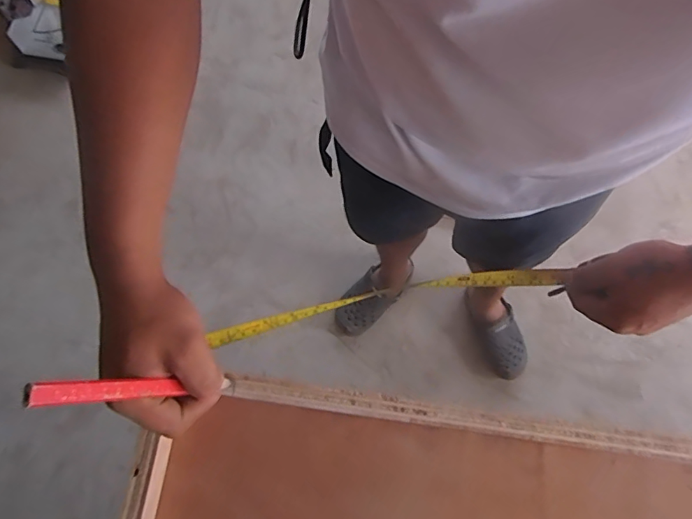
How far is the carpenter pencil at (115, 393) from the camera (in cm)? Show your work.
Opposite edges: (23, 395), (180, 384)
Actual size across the line of sight: about 10.7 cm
Size in pixels = sqrt((180 - 23)^2 + (395 - 384)^2) = 157 px
Focal length: about 480 px
Distance from the camera = focal length * actual size / size in pixels = 480 * 10.7 / 157 = 32.7 cm
